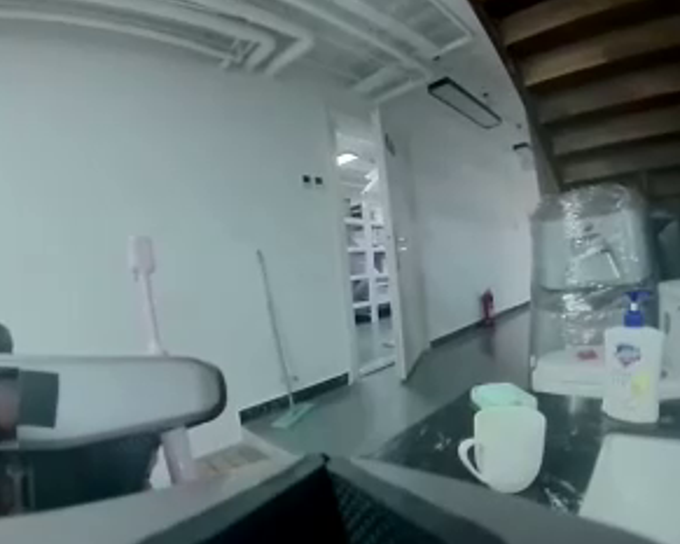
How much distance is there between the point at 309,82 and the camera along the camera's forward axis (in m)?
2.516

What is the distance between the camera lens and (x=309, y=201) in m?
2.430

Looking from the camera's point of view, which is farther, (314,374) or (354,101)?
(354,101)

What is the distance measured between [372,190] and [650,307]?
2466mm

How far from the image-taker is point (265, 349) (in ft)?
6.916

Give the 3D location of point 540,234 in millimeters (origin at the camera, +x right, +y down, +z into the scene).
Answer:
(923, -179, 1495)

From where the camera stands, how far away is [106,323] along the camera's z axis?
5.097 ft

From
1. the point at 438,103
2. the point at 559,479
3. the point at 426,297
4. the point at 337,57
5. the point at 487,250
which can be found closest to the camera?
the point at 559,479

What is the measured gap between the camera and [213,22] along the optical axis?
5.473 feet

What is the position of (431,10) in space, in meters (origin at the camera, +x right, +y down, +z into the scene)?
(0.628, -1.834, 2.125)

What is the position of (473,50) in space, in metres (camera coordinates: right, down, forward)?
(1.091, -1.846, 2.568)

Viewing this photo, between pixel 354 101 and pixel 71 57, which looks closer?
pixel 71 57

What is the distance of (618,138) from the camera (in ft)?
5.791

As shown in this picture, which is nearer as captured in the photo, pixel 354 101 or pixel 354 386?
pixel 354 386

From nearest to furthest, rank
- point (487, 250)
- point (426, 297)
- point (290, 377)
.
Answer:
point (290, 377), point (426, 297), point (487, 250)

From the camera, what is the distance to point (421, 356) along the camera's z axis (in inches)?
119.36

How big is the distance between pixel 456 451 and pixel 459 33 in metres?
2.945

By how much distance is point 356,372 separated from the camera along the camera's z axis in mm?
2566

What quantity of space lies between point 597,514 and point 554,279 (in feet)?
4.422

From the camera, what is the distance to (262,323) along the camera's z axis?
2118mm

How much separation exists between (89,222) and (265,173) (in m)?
1.082

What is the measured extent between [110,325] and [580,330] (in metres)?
2.180

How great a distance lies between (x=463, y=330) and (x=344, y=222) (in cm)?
190.5
